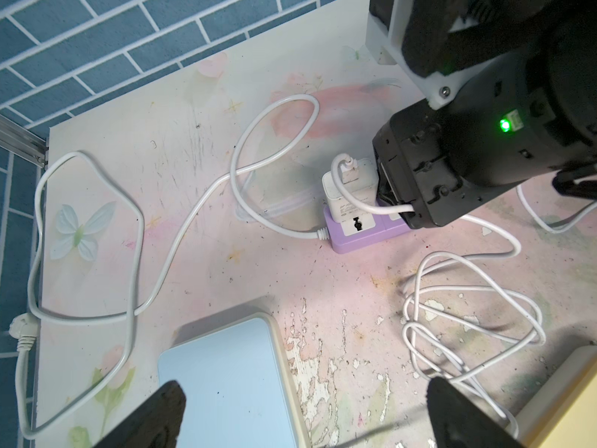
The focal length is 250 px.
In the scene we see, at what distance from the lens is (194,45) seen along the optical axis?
42.2 cm

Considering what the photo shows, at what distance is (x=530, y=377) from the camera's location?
0.709 feet

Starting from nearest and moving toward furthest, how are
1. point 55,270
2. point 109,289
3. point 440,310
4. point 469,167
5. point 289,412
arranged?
point 469,167 → point 289,412 → point 440,310 → point 109,289 → point 55,270

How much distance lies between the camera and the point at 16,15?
0.340 m

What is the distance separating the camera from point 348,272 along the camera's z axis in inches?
10.91

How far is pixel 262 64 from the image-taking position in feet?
1.346

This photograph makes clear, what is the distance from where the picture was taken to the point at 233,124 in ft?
1.248

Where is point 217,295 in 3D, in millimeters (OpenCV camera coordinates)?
(-97, 82, 299)

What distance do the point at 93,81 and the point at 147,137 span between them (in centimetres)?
12.2

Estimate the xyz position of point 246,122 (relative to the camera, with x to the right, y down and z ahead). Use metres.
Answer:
(-0.075, -0.136, 0.376)

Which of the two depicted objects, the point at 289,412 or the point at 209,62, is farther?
the point at 209,62

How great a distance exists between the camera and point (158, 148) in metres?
0.395

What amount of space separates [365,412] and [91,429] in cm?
30.8

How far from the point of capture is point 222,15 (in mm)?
405

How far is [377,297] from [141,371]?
0.926ft

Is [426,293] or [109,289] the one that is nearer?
[426,293]

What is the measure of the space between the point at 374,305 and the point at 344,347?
5.1 cm
